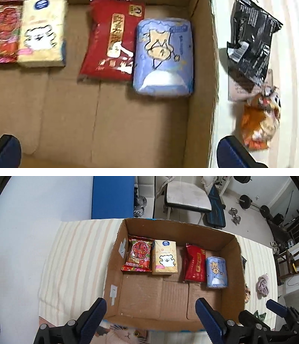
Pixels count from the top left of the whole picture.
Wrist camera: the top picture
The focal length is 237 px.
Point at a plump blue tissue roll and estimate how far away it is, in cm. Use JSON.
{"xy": [164, 59], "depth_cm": 27.9}
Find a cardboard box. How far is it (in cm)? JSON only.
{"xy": [200, 77], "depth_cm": 23.8}
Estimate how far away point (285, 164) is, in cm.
25.7
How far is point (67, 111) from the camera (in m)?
0.313
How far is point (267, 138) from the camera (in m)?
0.232
